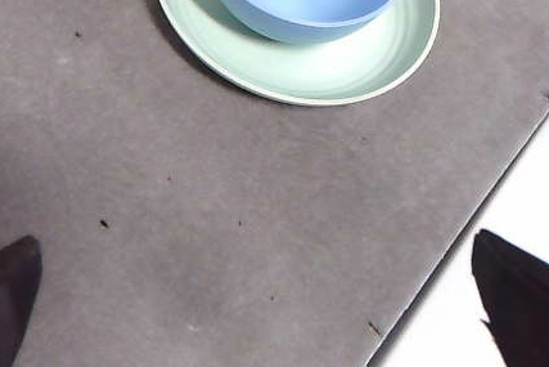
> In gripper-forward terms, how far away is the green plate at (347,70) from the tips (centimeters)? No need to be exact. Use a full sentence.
The axial distance from the jaws to the green plate at (347,70) is 27 centimeters.
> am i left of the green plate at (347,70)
Yes.
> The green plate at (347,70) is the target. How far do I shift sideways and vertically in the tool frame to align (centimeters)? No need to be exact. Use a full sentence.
In the tool frame, pointing the fingers straight at the green plate at (347,70) calls for a shift of 6 centimeters right and 4 centimeters down.
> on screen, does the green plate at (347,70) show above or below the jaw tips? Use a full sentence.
The green plate at (347,70) appears above the jaw tips in the 2D image.
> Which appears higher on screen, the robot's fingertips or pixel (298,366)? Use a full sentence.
In the frame, the robot's fingertips appear higher than pixel (298,366).
